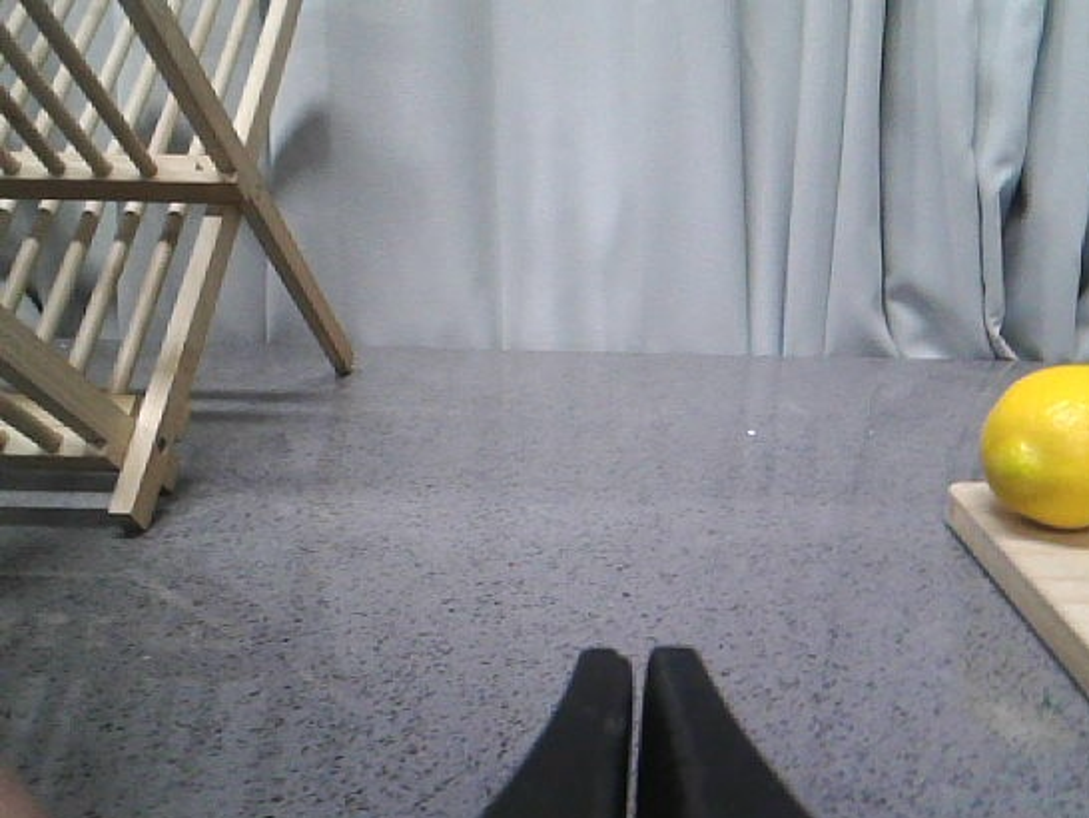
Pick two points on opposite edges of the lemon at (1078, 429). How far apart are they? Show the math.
Physical span ≈ 6.7 cm
Edges: (1078, 364), (1078, 529)
Span in pixels = 529 − 364 = 165 px
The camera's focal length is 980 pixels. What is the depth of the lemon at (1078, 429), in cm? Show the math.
Depth = focal length × physical span / span in pixels = 980 × 6.7 / 165 = 39.8 cm
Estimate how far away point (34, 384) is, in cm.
36.0
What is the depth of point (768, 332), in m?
0.771
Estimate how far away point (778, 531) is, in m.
0.438
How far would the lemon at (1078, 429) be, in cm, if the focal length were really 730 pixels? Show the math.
Depth = focal length × physical span / span in pixels = 730 × 6.7 / 165 = 29.6 cm
